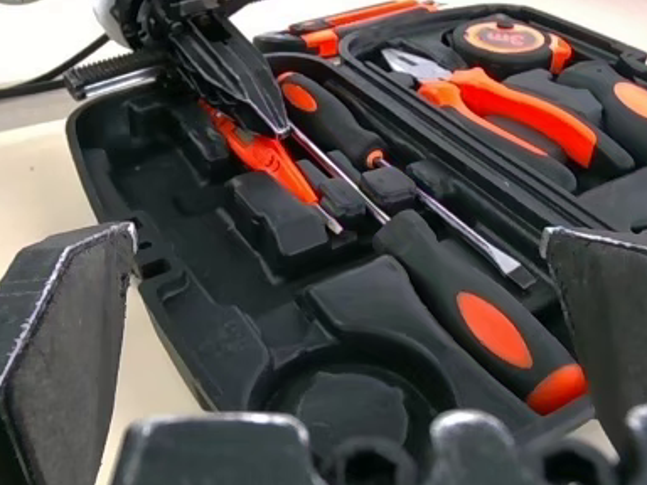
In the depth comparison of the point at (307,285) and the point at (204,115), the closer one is the point at (307,285).
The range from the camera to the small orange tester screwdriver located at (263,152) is 28.7 cm.
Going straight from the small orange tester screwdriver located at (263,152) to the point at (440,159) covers 7.5 cm.
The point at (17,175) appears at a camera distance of 31.3 cm.
